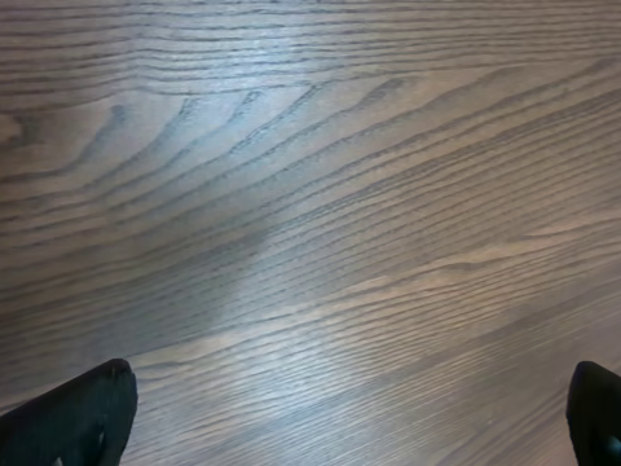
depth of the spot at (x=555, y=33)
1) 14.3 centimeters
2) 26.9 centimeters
2) 26.9 centimeters
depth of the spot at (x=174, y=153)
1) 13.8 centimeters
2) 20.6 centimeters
2) 20.6 centimeters
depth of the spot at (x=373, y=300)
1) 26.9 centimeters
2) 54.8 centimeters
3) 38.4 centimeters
1) 26.9 centimeters
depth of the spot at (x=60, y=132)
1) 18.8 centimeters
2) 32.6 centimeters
1) 18.8 centimeters
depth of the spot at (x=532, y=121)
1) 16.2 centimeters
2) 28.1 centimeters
2) 28.1 centimeters
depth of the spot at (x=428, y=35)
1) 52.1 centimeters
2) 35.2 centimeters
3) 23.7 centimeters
3) 23.7 centimeters
